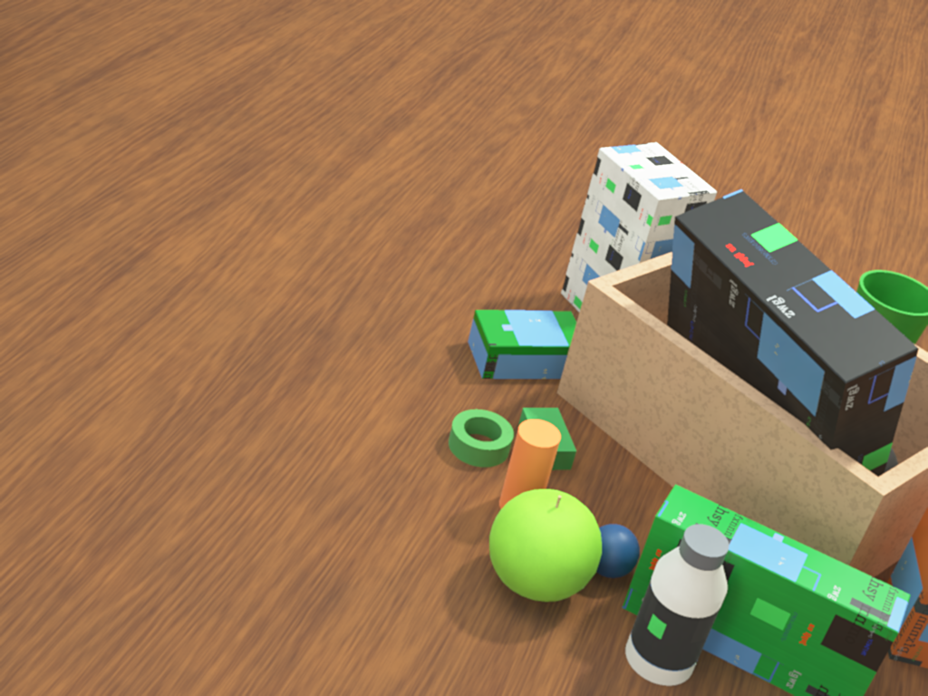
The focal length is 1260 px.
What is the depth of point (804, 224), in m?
1.484
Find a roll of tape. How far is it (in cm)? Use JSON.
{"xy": [476, 448], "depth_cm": 101.5}
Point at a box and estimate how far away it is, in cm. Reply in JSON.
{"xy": [788, 326], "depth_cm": 91.4}
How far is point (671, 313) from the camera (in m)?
1.079
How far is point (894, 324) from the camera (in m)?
1.153
